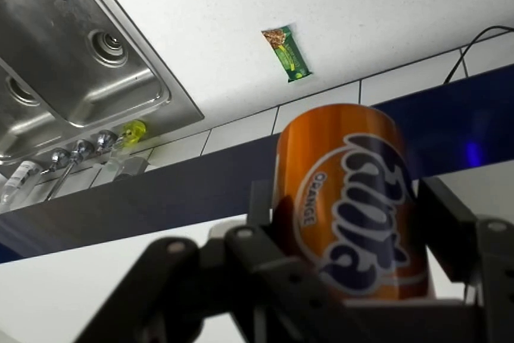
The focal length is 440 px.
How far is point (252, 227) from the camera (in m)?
0.126
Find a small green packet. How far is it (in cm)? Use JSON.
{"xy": [278, 37], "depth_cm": 88.6}
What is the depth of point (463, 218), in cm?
13.4
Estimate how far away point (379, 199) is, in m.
0.141
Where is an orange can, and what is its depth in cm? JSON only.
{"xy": [342, 195], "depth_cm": 14.0}
